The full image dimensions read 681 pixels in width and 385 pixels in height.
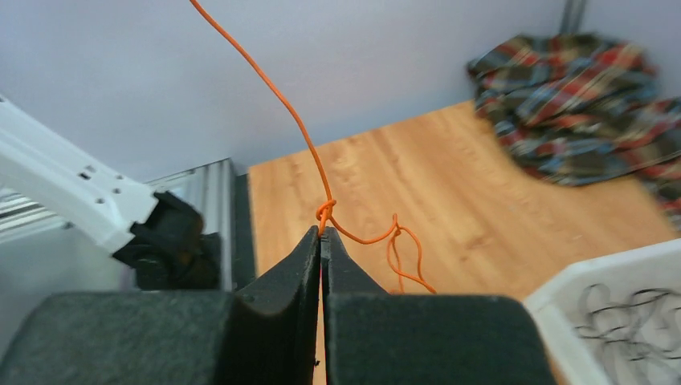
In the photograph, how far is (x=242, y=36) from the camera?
0.56 m

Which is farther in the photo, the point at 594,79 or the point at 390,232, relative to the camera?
the point at 594,79

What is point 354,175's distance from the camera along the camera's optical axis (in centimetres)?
58.7

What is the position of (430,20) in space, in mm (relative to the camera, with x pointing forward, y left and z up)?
(621, -169, 308)

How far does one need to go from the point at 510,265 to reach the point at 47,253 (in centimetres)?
72.0

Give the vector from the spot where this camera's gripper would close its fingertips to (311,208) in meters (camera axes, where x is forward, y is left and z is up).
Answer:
(0.396, 0.035, -0.010)

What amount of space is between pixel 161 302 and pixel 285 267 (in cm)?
6.5

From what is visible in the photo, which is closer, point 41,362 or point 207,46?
point 41,362

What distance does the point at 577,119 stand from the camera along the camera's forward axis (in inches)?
20.60

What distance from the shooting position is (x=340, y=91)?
66.4 centimetres

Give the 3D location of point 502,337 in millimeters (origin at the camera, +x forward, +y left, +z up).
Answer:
(31, -15, -13)

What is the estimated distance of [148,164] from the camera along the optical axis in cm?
66.8

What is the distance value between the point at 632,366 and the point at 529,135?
349mm

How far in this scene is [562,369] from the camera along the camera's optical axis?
293 mm

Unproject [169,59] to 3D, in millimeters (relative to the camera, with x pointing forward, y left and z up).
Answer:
(560, 275, 214)

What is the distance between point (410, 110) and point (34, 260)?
0.74 m

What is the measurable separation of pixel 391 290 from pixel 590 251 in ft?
0.78

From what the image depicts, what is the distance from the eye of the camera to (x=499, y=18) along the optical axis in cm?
64.9

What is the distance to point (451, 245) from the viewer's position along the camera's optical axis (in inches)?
17.47

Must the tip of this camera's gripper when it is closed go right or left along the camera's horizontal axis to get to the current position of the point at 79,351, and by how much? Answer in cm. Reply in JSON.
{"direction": "left", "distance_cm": 1.7}

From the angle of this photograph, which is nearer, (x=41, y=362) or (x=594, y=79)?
(x=41, y=362)

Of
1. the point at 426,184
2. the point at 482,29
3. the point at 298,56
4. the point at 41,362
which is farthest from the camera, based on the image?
the point at 482,29

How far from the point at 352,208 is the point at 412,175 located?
115mm

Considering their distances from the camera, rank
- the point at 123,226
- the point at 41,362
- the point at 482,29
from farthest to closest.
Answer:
the point at 482,29
the point at 123,226
the point at 41,362

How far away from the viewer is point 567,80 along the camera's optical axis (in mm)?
563

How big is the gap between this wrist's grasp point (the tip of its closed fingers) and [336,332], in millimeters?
118

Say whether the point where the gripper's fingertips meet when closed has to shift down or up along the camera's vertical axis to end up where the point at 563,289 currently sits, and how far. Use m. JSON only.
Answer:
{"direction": "down", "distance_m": 0.071}
